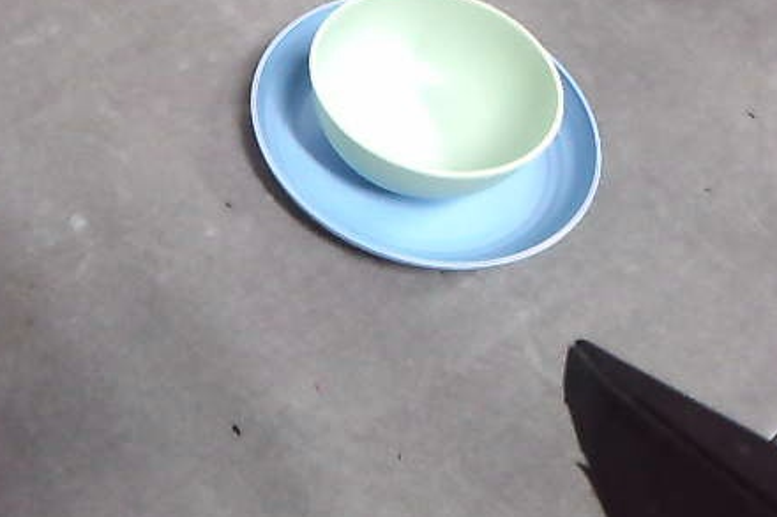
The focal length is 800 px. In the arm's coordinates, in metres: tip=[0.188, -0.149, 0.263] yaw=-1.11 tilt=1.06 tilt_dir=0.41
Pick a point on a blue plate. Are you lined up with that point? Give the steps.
Blue plate: at (504, 223)
Where the gripper would land if lowered vertically: below the picture
Gap right in the picture ≈ 0.143 m
Gap up in the picture ≈ 0.203 m
Picture right, in the arm's axes = (cos(yaw), sin(yaw)) = (cos(-1.11), sin(-1.11)) = (0.445, -0.896)
Picture up, in the arm's axes = (-sin(yaw), cos(yaw)) = (0.896, 0.445)
Move = gap right · picture right + gap up · picture up = 0.143 · (0.445, -0.896) + 0.203 · (0.896, 0.445) = (0.246, -0.038) m
Target = tip + move = (0.188, -0.149) + (0.246, -0.038) = (0.434, -0.187) m
Length of the move = √(0.246² + (-0.038)²) = 0.249 m
Lined up (within 0.02 m)? 0.249 ≥ 0.02, so no
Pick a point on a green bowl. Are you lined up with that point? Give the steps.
Green bowl: at (438, 94)
Where the gripper would land if lowered vertically: below the picture
Gap right in the picture ≈ 0.119 m
Gap up in the picture ≈ 0.297 m
Picture right, in the arm's axes = (cos(yaw), sin(yaw)) = (cos(-1.11), sin(-1.11)) = (0.445, -0.896)
Picture up, in the arm's axes = (-sin(yaw), cos(yaw)) = (0.896, 0.445)
Move = gap right · picture right + gap up · picture up = 0.119 · (0.445, -0.896) + 0.297 · (0.896, 0.445) = (0.319, 0.026) m
Target = tip + move = (0.188, -0.149) + (0.319, 0.026) = (0.507, -0.123) m
Length of the move = √(0.319² + 0.026²) = 0.320 m
Lined up (within 0.02 m)? 0.320 ≥ 0.02, so no
